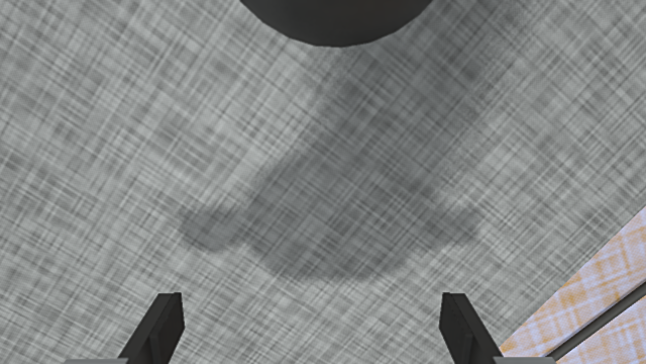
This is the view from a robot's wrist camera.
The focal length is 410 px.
Looking through the camera, the spot at pixel (x=438, y=237) is about 170 millimetres away.
The distance between the lens and the spot at pixel (x=429, y=271) is 175 millimetres.
From where the picture was taken, the spot at pixel (x=323, y=190) is about 161 millimetres away.
Measured from the camera, the spot at pixel (x=69, y=54) is 142 millimetres away.
The spot at pixel (x=275, y=219) is at a depth of 164 millimetres.
The estimated depth of the spot at pixel (x=245, y=93) from the camera is 149 millimetres.
